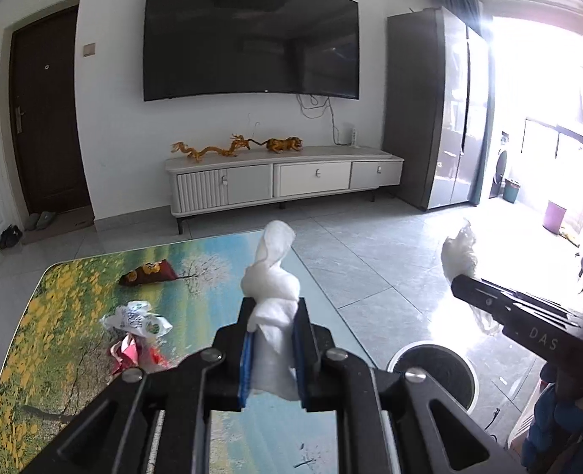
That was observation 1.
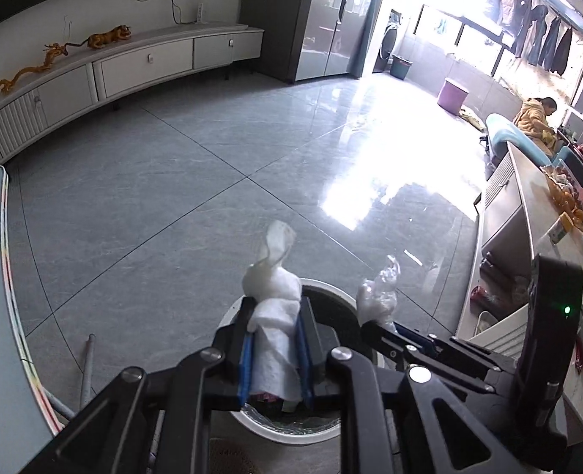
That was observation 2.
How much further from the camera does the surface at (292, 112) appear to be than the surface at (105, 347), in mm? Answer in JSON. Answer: {"estimate_mm": 874}
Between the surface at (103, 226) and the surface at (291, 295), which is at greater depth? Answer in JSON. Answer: {"estimate": "surface at (103, 226)"}
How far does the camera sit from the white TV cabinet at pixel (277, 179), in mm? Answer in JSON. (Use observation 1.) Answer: {"estimate_mm": 1631}
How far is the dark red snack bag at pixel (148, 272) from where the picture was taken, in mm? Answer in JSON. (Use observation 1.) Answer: {"estimate_mm": 400}
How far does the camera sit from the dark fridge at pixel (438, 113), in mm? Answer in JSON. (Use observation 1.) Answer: {"estimate_mm": 1606}
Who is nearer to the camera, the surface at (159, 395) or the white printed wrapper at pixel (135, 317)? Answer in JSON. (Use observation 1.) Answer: {"estimate": "surface at (159, 395)"}
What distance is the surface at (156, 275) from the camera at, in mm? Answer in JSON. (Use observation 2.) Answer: {"estimate_mm": 629}
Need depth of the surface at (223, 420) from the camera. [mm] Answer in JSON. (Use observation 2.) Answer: {"estimate_mm": 451}
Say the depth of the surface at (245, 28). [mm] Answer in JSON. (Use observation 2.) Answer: {"estimate_mm": 1328}
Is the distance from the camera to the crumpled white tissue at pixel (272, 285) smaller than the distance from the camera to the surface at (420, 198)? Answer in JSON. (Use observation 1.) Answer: {"estimate": true}
